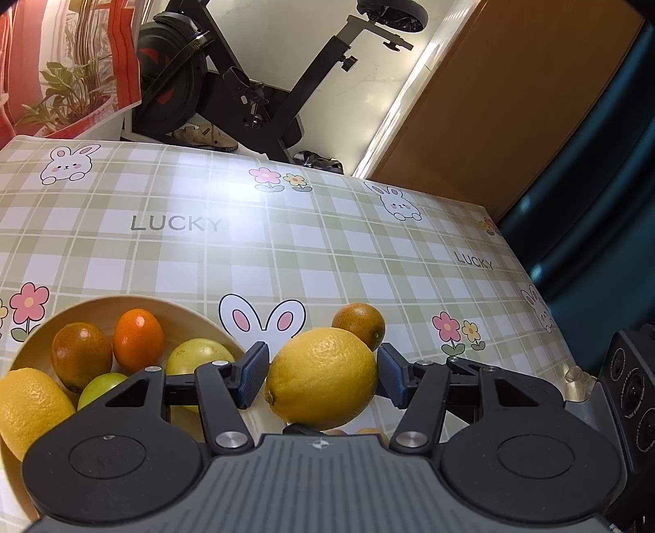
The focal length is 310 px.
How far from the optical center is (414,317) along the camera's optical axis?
308 mm

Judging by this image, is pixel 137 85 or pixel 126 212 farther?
pixel 137 85

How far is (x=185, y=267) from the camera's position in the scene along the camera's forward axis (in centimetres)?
24.1

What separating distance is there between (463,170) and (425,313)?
0.417 meters

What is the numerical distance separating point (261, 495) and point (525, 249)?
71.1 centimetres

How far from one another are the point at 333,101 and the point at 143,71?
741 millimetres

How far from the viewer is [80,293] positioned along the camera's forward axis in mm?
185

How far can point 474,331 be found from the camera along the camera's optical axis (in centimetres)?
33.0

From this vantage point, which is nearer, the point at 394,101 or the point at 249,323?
the point at 249,323

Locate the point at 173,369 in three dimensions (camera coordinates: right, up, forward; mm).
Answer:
(-83, -52, 152)

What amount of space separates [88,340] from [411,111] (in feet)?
2.018

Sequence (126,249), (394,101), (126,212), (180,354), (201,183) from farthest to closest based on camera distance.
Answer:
1. (394,101)
2. (201,183)
3. (126,212)
4. (126,249)
5. (180,354)

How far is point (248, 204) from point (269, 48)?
103.1 cm

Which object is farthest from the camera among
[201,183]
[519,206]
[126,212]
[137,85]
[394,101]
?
[394,101]

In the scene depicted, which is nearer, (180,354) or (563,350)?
(180,354)

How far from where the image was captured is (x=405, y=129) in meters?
0.550

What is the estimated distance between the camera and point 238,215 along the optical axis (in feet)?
0.988

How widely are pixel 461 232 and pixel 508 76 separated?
33.1 centimetres

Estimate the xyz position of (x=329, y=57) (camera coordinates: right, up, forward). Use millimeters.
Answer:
(23, 626, 710)

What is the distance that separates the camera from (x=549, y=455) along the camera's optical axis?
0.139ft

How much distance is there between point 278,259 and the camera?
0.937ft

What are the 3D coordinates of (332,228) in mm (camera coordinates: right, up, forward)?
(13, 55, 344)

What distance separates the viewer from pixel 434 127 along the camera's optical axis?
52.9cm
